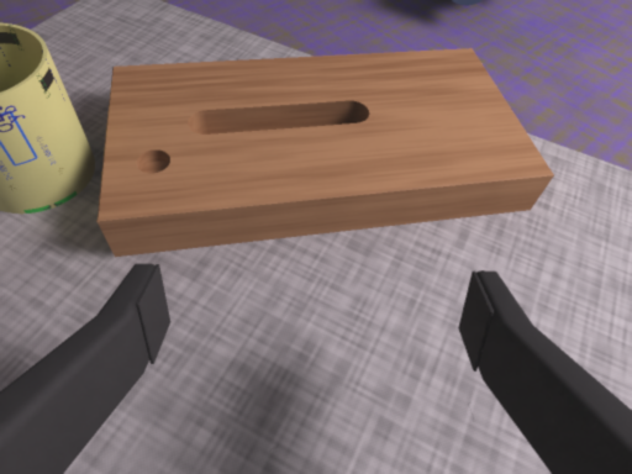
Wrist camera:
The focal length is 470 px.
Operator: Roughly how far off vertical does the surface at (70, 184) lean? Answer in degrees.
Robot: ~0°
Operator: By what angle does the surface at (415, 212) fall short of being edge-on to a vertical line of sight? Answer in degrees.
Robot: ~0°
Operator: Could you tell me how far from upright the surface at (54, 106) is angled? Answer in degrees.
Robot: ~0°
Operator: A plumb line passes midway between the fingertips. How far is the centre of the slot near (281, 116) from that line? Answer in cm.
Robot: ~10 cm
